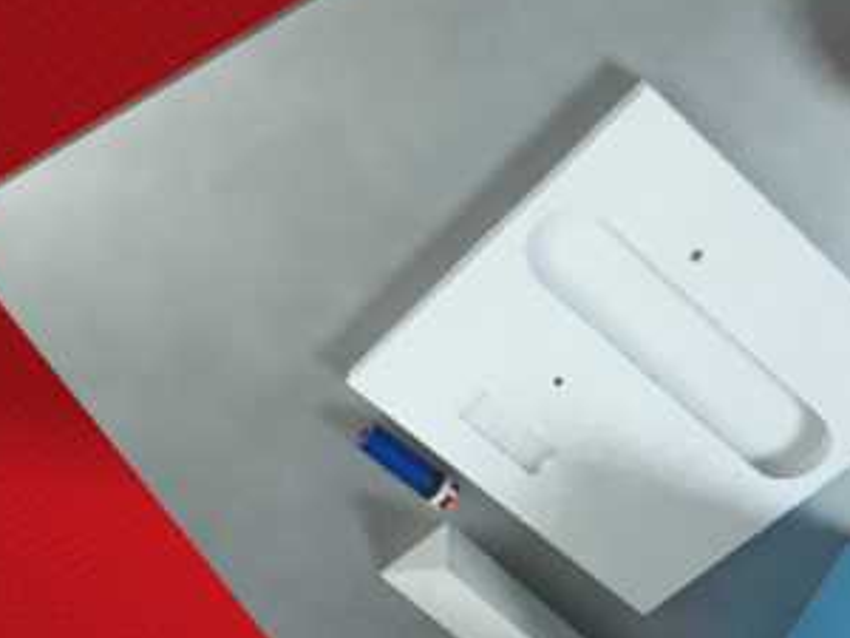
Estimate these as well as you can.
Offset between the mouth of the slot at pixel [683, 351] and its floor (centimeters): 0.9 cm
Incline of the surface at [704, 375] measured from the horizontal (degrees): 0 deg
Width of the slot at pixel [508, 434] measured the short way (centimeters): 1.7 cm
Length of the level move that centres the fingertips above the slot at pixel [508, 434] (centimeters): 15.1 cm
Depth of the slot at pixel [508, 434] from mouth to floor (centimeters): 0.3 cm
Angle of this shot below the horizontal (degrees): 63 deg
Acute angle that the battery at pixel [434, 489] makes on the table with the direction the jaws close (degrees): 43 deg
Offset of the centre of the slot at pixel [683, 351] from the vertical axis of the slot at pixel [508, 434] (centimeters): 8.2 cm
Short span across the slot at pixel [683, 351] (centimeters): 3.7 cm
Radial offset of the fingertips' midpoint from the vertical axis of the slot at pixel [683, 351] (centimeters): 14.1 cm
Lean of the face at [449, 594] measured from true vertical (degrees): 56 deg
